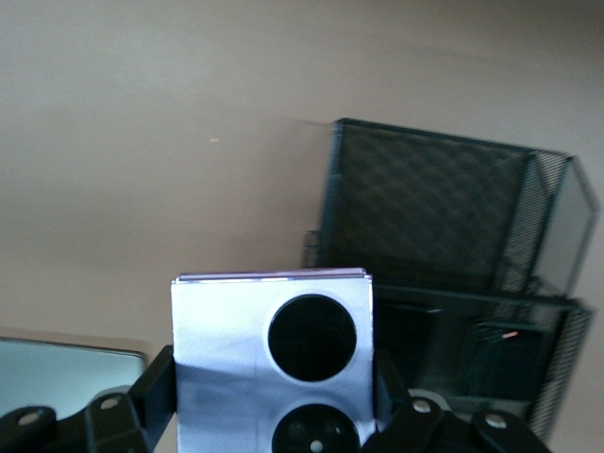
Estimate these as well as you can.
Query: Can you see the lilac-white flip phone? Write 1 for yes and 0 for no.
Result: 1
